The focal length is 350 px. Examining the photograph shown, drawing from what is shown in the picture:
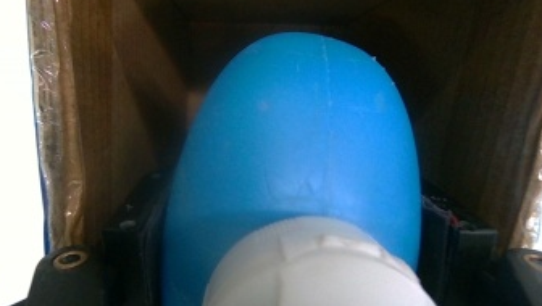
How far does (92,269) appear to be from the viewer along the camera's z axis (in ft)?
0.20

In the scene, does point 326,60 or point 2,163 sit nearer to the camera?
point 326,60

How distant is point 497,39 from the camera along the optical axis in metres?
0.09

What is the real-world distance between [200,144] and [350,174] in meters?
0.03

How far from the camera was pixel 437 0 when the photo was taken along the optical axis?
0.10 meters

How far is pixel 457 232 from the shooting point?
0.07m

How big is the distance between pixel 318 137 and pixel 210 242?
0.03 meters

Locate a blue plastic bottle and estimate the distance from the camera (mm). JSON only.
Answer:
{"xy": [297, 136], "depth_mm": 66}

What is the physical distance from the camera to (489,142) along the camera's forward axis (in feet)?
0.24

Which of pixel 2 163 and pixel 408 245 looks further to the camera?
pixel 2 163

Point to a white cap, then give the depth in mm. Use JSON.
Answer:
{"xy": [321, 295], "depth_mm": 48}

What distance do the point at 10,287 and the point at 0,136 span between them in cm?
11.6

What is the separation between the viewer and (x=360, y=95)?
0.233ft

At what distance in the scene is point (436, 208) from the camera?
7.9 cm

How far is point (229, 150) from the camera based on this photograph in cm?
6.7

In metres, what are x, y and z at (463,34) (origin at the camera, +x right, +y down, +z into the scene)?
(0.053, -0.032, 0.101)

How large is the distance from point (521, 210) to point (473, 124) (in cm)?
2.0

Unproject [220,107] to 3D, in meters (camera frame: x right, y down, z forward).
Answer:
(-0.010, -0.009, 0.071)
